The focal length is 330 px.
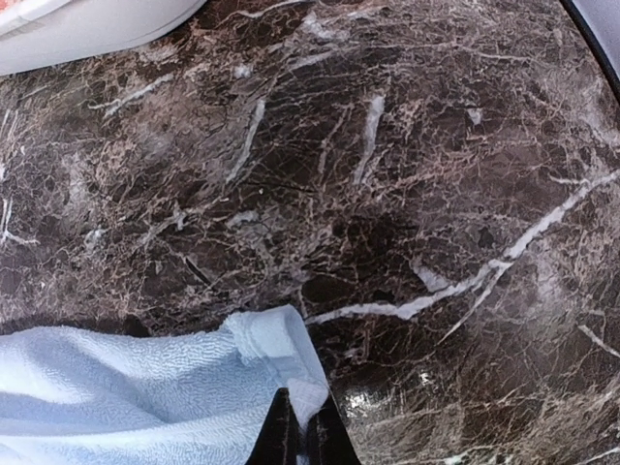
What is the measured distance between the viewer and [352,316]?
0.442 ft

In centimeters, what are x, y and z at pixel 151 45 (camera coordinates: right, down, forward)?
(-8.5, -10.7, 15.6)

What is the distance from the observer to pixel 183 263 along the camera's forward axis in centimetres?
14.7

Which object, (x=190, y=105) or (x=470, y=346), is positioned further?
(x=190, y=105)

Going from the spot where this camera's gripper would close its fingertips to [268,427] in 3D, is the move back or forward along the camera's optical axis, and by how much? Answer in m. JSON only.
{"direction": "back", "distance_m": 0.024}

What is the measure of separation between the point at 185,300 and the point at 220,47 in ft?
0.416

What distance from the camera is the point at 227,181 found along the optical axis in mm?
145

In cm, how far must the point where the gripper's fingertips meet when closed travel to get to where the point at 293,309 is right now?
4.7

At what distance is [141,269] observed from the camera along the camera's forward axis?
15.0 centimetres

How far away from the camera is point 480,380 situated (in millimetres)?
124

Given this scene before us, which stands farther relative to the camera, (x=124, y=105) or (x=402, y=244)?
(x=124, y=105)

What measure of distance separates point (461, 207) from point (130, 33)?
0.576 ft

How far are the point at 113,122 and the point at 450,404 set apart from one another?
222 mm

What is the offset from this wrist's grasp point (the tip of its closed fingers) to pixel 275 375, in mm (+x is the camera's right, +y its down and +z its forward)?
(-11, 7, 35)

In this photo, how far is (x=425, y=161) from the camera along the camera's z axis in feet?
0.435

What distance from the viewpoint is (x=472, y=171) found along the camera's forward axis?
0.424 feet

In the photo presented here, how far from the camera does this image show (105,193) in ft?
0.509

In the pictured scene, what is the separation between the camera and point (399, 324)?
0.432ft

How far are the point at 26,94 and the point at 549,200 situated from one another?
33.4cm

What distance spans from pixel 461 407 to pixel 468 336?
0.114 feet

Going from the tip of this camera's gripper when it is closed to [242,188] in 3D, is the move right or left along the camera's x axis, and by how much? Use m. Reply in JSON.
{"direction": "left", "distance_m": 0.026}

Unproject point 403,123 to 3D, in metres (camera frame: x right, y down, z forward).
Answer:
(0.045, -0.048, 0.134)

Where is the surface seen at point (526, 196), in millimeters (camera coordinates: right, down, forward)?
(101, -17, 125)

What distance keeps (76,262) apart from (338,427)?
0.164 meters
